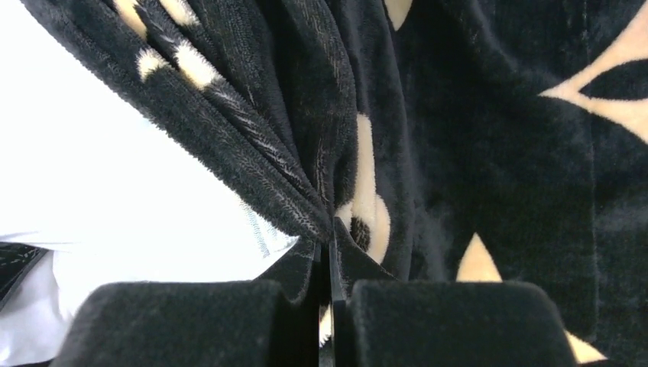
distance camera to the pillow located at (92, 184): 17.3 cm
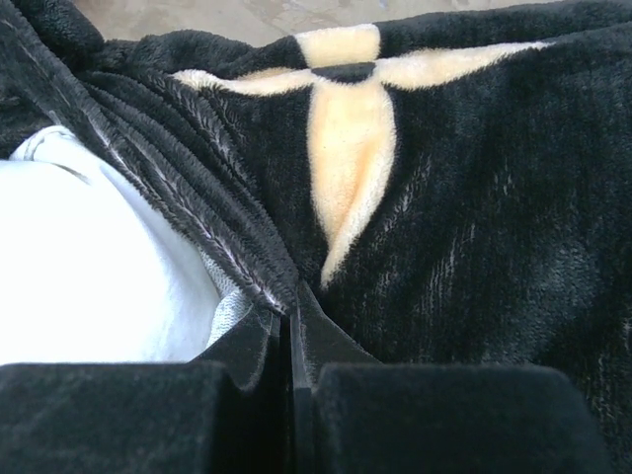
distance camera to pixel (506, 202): 13.2 cm
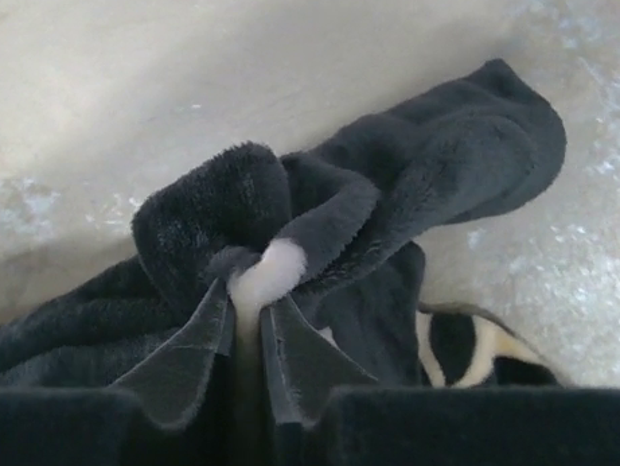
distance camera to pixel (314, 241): 14.4 cm
